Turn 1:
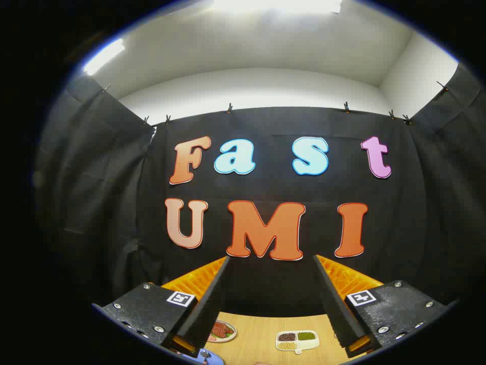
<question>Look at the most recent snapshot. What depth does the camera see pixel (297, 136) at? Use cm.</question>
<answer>74.2 cm</answer>
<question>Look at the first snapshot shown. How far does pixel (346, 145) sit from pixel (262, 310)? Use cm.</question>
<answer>103.5 cm</answer>
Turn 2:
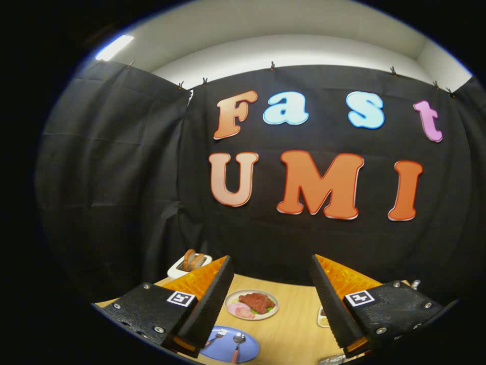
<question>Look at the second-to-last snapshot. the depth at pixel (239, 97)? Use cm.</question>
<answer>140.3 cm</answer>
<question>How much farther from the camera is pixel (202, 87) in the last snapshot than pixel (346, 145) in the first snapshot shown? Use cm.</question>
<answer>25.8 cm</answer>
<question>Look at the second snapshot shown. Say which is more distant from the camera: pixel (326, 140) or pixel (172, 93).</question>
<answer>Pixel (172, 93)</answer>
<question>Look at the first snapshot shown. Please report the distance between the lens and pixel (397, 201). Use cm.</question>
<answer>52.2 cm</answer>
